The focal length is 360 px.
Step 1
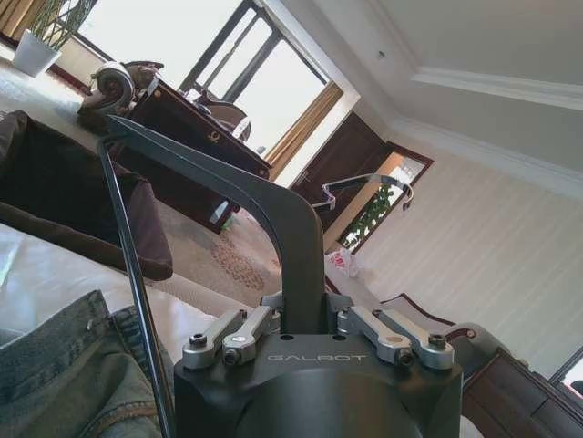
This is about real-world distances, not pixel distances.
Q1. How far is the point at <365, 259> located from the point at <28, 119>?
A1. Roughly 396 centimetres.

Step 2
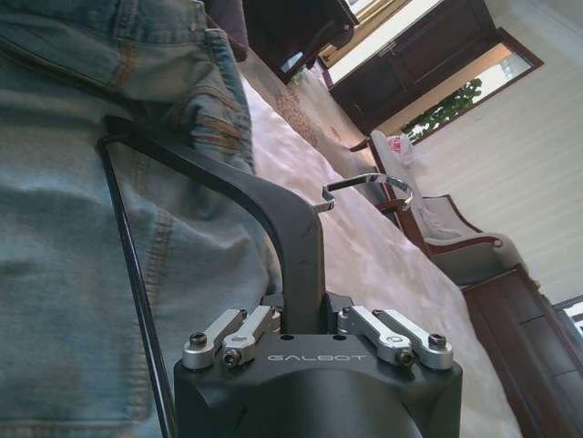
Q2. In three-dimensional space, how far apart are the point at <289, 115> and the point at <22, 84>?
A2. Looks like 277 centimetres.

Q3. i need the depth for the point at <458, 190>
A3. Around 372 centimetres.

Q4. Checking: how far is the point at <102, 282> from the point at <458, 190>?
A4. Somewhere around 397 centimetres.

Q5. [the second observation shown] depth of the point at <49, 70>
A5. About 32 centimetres from the camera.

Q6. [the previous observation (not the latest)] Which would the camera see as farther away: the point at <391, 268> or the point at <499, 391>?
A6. The point at <391, 268> is more distant.

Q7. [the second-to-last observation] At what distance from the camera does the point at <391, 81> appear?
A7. About 422 centimetres.

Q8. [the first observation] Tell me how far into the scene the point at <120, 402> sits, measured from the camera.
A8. Roughly 28 centimetres from the viewpoint.

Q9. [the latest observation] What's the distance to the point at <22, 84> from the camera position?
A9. About 30 centimetres from the camera.

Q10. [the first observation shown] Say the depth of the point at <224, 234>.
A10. It's about 349 centimetres away.

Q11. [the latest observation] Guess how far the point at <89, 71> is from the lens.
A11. That's 33 centimetres.

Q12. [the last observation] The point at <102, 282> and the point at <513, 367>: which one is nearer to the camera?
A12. The point at <102, 282>, it seems.

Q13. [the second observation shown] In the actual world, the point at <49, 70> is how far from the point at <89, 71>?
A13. About 3 centimetres apart.

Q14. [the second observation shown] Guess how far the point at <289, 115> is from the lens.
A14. Roughly 295 centimetres.

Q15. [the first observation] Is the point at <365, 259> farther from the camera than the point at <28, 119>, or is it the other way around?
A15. That would be the point at <365, 259>.

